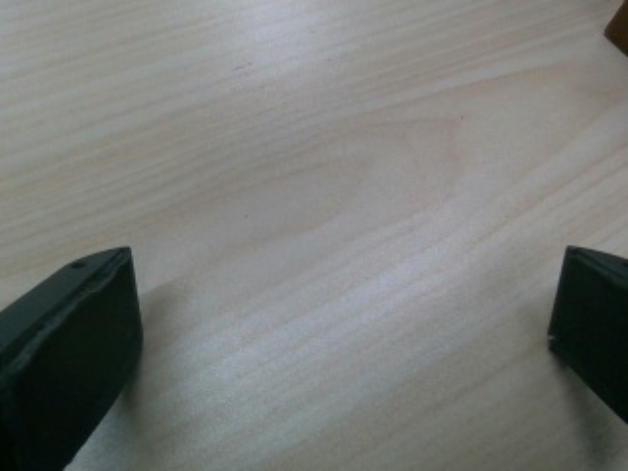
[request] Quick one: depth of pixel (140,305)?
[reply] Estimated at 9.9 cm.
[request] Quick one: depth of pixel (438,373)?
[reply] Estimated at 9.6 cm.
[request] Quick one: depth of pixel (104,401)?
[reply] Estimated at 7.1 cm.
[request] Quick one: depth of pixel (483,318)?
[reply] Estimated at 10.2 cm.
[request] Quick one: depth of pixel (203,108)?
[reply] Estimated at 12.9 cm.
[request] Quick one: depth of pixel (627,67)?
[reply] Estimated at 14.1 cm.
